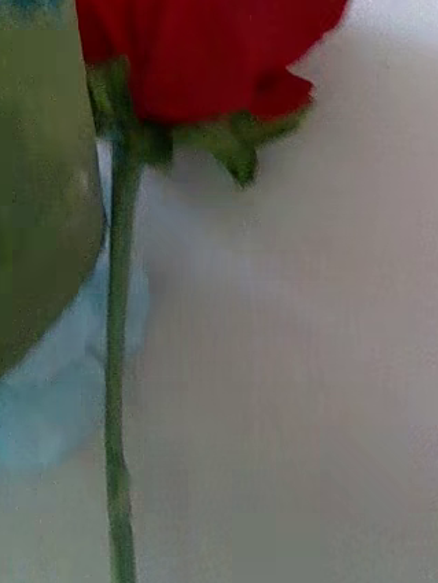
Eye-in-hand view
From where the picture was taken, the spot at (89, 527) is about 5.6 inches away.
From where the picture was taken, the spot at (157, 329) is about 5.7 inches away.
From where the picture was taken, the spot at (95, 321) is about 5.8 inches away.
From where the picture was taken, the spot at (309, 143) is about 5.6 inches away.
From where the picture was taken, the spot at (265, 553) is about 5.2 inches away.
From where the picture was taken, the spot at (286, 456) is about 5.3 inches away.
